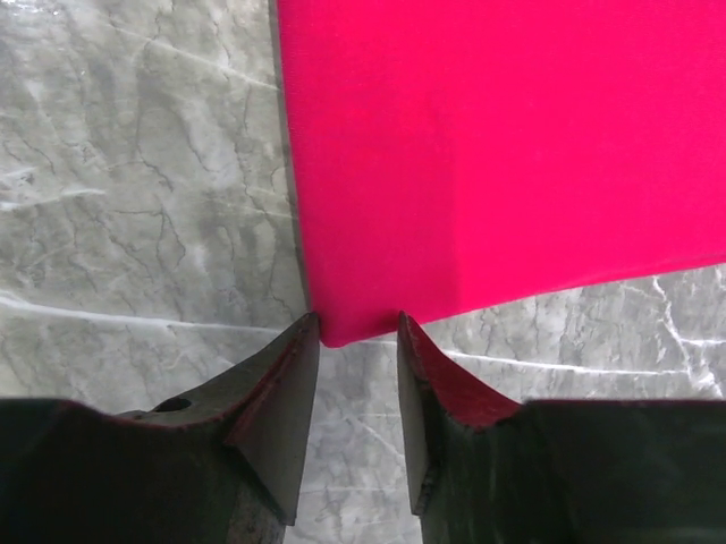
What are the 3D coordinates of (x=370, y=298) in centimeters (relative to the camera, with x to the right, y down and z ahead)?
(-0.1, 1.0, 15.9)

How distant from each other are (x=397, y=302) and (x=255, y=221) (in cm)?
5.8

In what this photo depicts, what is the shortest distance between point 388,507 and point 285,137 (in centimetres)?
17.6

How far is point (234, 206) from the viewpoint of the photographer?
0.438 feet

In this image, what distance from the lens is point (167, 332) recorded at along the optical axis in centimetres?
14.1

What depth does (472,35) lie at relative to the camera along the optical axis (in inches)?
5.20

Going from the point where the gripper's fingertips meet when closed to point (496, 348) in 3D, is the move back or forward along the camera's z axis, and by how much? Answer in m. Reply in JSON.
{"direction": "forward", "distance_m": 0.045}

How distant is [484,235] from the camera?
16.3cm

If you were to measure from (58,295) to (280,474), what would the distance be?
84mm

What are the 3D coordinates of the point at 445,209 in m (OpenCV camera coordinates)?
(0.025, -0.021, 0.153)

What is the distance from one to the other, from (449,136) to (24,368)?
0.485ft

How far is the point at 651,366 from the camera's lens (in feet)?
0.789

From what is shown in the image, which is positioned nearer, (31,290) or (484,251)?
(31,290)

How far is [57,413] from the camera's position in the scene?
0.035 m

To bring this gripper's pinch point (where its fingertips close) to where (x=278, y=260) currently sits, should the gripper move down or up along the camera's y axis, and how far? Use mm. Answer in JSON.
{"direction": "up", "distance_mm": 22}

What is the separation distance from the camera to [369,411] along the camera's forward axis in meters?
0.184

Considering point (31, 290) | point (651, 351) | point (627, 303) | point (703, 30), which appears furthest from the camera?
point (651, 351)

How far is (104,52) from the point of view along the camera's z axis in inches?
4.27

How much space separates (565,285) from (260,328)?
4.96 inches

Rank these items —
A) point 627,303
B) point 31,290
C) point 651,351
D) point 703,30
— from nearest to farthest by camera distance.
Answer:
point 31,290, point 703,30, point 627,303, point 651,351

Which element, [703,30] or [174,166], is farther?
[703,30]

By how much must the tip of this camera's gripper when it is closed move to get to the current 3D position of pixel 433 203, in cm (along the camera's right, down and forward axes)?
(2.6, -4.1, 0.2)

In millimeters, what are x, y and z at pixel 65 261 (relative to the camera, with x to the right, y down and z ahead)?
(-86, -2, 123)

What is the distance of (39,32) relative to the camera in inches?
4.06

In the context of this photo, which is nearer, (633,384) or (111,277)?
(111,277)

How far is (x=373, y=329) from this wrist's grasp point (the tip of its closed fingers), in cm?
1.7

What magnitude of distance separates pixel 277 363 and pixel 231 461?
3.5 cm
